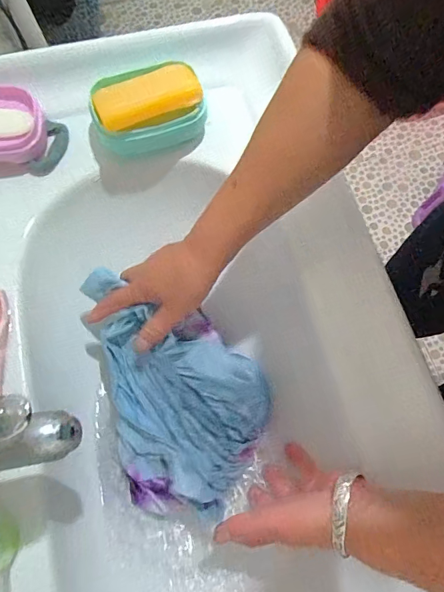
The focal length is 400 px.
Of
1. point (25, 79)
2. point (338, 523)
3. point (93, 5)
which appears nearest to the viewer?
point (338, 523)

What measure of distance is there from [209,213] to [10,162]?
0.767 ft

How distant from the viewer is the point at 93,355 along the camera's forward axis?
0.47 meters

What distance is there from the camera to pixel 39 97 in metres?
0.43

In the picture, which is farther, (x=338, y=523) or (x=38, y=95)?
(x=38, y=95)

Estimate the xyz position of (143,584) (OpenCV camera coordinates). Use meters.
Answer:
(-0.076, 0.279, 0.383)

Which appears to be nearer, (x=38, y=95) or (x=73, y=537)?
(x=73, y=537)

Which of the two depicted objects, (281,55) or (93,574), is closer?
(93,574)

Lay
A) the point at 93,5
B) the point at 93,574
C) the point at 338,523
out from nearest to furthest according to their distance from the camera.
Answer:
the point at 338,523
the point at 93,574
the point at 93,5

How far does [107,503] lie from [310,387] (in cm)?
25.8

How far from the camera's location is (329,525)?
29.8 cm

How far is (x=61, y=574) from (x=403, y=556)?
0.30m

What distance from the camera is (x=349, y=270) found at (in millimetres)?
497

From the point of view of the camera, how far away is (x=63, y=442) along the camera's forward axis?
0.862 feet

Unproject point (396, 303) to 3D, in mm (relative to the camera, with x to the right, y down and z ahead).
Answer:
(212, 9, 482)

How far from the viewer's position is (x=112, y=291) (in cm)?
40.7

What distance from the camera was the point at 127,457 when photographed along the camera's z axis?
41.6cm

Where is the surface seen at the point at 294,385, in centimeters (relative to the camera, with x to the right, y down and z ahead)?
(8.8, 10.8, 48.2)

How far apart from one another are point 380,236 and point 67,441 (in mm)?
1075

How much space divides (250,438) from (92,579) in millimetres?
198

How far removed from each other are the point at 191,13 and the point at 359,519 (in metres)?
1.68

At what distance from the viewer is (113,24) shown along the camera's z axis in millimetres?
1366

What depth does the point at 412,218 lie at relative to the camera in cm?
115.2
